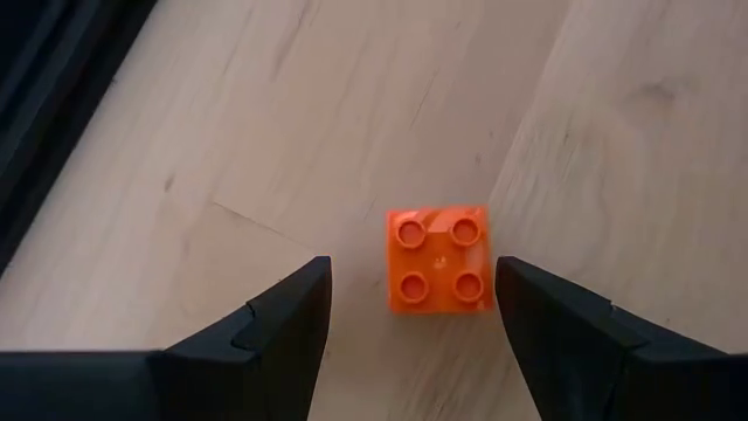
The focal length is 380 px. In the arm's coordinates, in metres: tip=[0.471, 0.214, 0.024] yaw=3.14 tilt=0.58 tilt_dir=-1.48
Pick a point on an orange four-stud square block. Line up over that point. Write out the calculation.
Orange four-stud square block: pixel (440, 276)
Where the gripper would land: (412, 280)
Offset right in the picture ≈ 0.008 m
Offset up in the picture ≈ 0.001 m
Picture right, in the arm's axes = (cos(yaw), sin(yaw)) = (cos(3.14), sin(3.14)) = (-1.000, 0.002)
Picture up, in the arm's axes = (-sin(yaw), cos(yaw)) = (-0.002, -1.000)
Move = offset right · picture right + offset up · picture up = 0.008 · (-1.000, 0.002) + 0.001 · (-0.002, -1.000) = (-0.008, -0.001) m
Goal = tip + move = (0.471, 0.214) + (-0.008, -0.001) = (0.463, 0.213) m
Length of the move = √((-0.008)² + (-0.001)²) = 0.008 m
Lined up before the move (within 0.02 m)? 0.008 < 0.02, so yes
